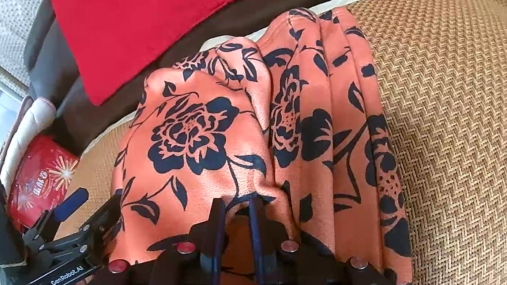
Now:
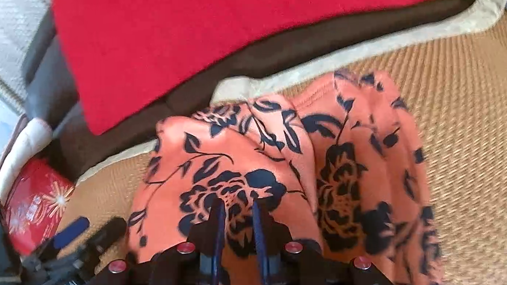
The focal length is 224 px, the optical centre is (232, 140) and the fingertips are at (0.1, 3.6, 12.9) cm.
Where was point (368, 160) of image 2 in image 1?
[311, 75]
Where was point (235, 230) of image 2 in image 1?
[191, 149]
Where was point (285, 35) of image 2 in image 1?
out of view
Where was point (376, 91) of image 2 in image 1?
[333, 23]
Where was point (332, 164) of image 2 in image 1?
[283, 88]
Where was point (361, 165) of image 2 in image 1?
[303, 80]
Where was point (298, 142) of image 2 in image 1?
[255, 73]
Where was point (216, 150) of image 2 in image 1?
[187, 90]
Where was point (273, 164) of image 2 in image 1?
[231, 92]
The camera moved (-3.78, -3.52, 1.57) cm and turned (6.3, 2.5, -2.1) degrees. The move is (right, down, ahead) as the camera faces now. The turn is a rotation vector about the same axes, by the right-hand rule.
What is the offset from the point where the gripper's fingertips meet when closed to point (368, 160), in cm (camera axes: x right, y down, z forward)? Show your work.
In image 1: (311, 75)
Lens distortion: too large to triangulate
Depth by eye ~ 11.5 cm
Right of the camera ~ 8.2 cm
Down from the camera ~ 1.2 cm
From the fingertips = (right, down, depth) - fingertips = (8.2, 1.2, 11.5) - (0.1, 3.6, 12.9) = (8.1, -2.4, -1.4) cm
Would closing now pinch that exact spot? no
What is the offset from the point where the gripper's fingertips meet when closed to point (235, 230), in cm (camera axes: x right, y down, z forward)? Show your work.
In image 1: (191, 149)
Lens distortion: too large to triangulate
Depth by eye ~ 12.7 cm
Right of the camera ~ 0.2 cm
Down from the camera ~ 5.4 cm
From the fingertips = (right, down, depth) - fingertips = (0.2, 5.4, 12.7) - (0.1, 3.6, 12.9) = (0.1, 1.8, -0.2) cm
Would closing now pinch that exact spot? maybe
